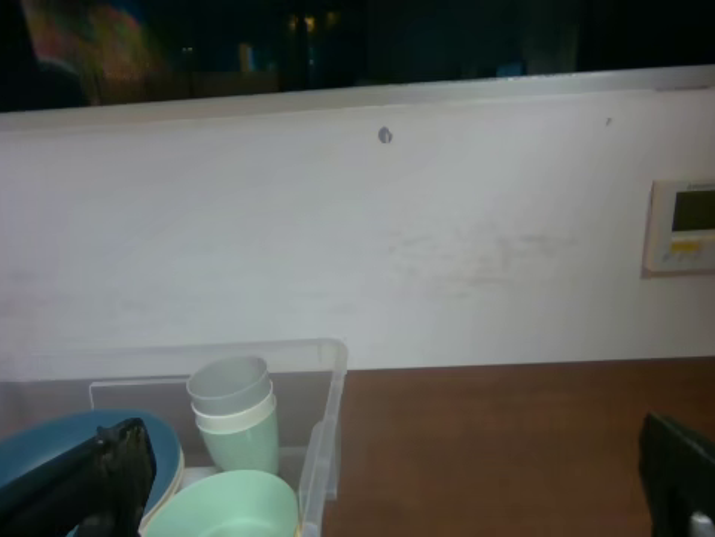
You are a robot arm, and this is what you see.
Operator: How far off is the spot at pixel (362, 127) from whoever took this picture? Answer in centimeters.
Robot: 61.3cm.
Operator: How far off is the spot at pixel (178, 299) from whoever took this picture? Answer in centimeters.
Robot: 70.7cm.
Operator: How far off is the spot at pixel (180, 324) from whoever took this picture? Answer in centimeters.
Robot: 71.9cm.
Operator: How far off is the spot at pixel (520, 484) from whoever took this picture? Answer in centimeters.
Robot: 47.6cm.
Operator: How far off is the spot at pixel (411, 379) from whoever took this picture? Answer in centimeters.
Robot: 67.4cm.
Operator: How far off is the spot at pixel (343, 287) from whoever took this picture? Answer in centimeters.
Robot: 68.0cm.
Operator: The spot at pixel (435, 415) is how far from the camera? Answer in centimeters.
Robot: 59.6cm.
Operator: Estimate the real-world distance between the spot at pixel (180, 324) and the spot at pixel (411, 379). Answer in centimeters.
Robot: 34.4cm.
